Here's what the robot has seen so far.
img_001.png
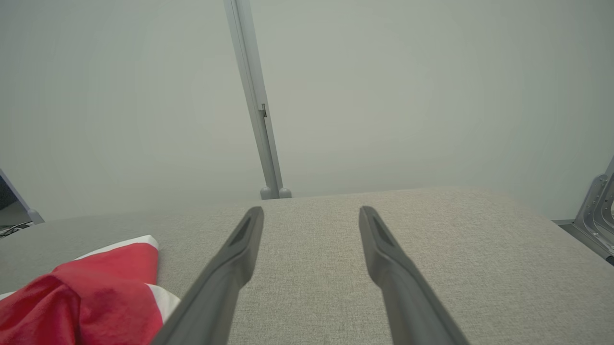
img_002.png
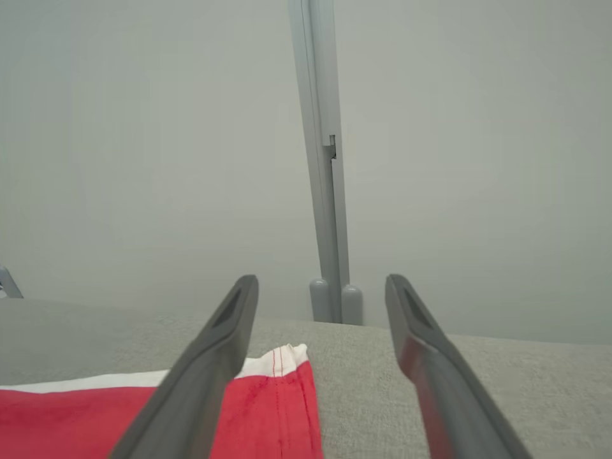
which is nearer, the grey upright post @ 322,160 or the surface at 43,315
The surface at 43,315.

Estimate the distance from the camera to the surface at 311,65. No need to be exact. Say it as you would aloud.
Forty-seven centimetres.

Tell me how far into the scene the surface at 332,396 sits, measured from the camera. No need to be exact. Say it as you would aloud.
Twenty-one centimetres.

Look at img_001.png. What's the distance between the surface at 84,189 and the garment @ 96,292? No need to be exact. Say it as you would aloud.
Ninety-one centimetres.

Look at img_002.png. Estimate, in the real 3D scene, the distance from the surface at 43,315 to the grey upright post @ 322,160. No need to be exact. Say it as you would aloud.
Forty-four centimetres.

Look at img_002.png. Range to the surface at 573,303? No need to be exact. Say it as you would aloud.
Forty-five centimetres.

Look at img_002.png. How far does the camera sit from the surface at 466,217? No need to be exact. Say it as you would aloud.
Forty-six centimetres.

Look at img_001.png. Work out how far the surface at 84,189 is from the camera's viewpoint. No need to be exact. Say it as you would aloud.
Eighty-three centimetres.

